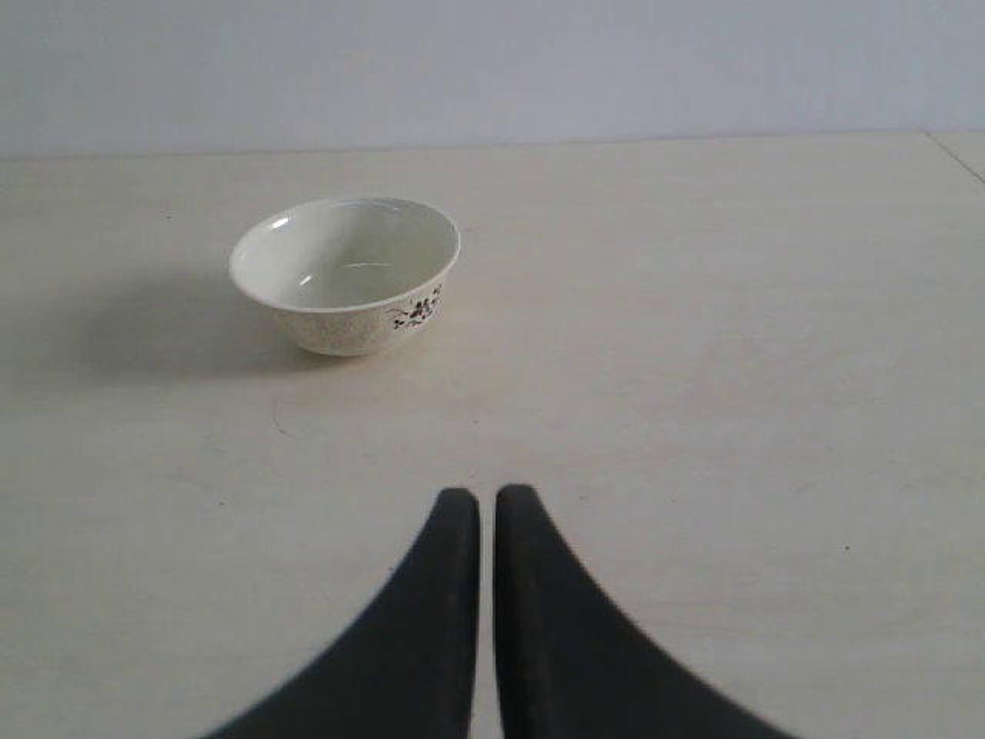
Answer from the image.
(1) What's the distance from my viewpoint to the white bowl at pixel x=348, y=273?
Options: 473mm | 288mm | 777mm
Solution: 473mm
(2) Verify: TCP axis passes within 40mm of the white bowl at pixel x=348, y=273.
Options: No | Yes
Solution: No
